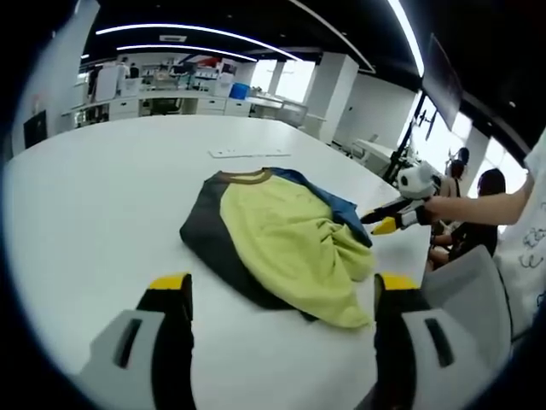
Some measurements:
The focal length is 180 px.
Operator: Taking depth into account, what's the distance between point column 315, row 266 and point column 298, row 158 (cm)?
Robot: It's about 48.5 centimeters.
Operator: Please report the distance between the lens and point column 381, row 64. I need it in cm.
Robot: I'd say 308.5 centimeters.
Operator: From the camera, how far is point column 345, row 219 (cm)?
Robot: Maybe 30.7 centimeters.
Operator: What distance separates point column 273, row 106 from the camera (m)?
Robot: Somewhere near 2.747 meters.
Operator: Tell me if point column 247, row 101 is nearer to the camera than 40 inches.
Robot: no
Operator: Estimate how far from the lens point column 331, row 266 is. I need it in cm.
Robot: 23.8 centimeters from the camera.
